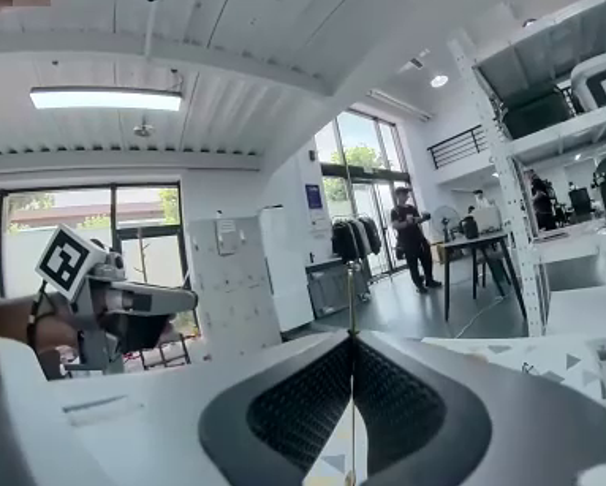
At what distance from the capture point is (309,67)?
1.90 m

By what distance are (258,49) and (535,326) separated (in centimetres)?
250.5

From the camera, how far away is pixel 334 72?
1.98 meters

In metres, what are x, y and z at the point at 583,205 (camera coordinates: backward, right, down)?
(-2.853, 5.782, -0.662)

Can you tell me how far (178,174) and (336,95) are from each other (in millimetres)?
2425

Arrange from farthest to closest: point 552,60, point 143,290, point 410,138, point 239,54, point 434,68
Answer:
point 410,138
point 434,68
point 239,54
point 552,60
point 143,290

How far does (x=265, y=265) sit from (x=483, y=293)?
106.74 inches

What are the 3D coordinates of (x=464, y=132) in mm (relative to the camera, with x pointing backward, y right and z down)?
(-5236, 4409, -3102)

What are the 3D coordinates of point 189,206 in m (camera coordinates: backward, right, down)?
(-3.301, -1.601, -0.479)

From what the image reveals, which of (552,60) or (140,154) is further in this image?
(140,154)

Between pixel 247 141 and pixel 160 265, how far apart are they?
6.798 ft

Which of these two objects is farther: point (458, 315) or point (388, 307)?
point (388, 307)

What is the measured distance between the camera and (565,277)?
5.390 ft

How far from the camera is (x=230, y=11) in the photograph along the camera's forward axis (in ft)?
4.05

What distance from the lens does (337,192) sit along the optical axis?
480.2cm

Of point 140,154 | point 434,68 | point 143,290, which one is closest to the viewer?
point 143,290

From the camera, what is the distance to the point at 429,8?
1.09 m

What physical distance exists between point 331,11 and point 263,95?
115.0 cm

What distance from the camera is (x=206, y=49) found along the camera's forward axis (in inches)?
59.74

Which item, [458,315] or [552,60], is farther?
[458,315]

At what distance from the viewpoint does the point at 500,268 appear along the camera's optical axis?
2.23 metres

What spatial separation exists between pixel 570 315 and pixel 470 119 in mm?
6711

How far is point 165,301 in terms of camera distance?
27.0 centimetres
